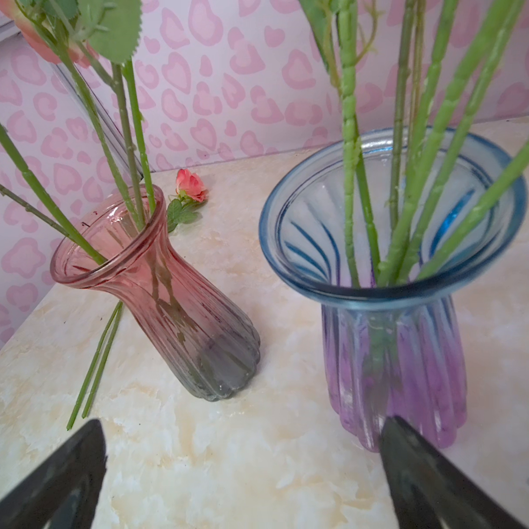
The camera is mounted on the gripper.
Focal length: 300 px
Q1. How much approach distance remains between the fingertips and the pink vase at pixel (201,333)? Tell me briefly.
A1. Around 159 mm forward.

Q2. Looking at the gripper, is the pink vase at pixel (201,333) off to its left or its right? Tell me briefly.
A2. Pretty sure it's left.

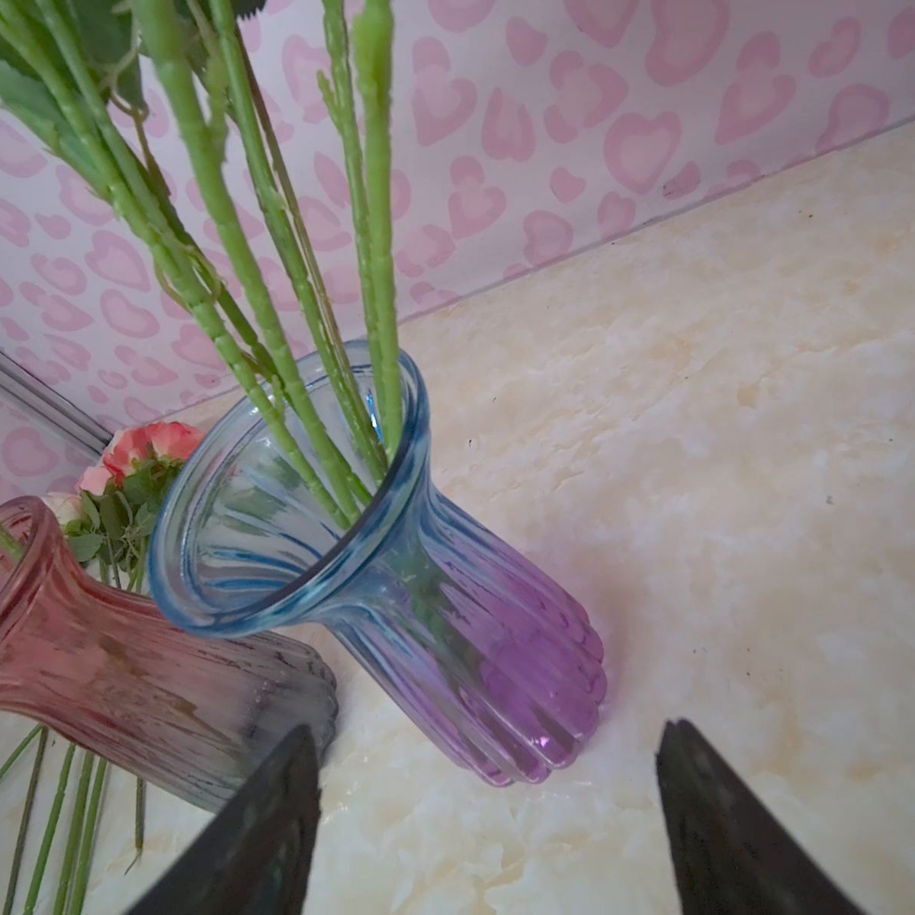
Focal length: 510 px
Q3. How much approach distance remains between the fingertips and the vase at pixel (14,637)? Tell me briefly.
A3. Around 94 mm forward.

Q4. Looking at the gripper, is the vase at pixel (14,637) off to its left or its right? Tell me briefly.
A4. Pretty sure it's left.

